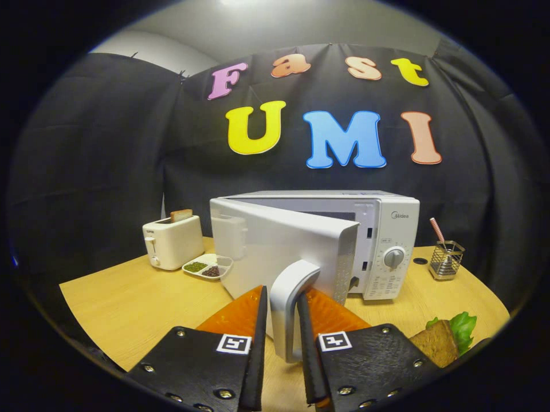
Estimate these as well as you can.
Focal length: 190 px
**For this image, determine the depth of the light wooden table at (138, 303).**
28.5 cm

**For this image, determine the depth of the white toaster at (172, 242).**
50.0 cm

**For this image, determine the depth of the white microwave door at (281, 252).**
16.1 cm

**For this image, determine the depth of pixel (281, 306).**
11.6 cm

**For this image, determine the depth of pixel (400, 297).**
29.6 cm

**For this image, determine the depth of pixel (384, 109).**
62.2 cm

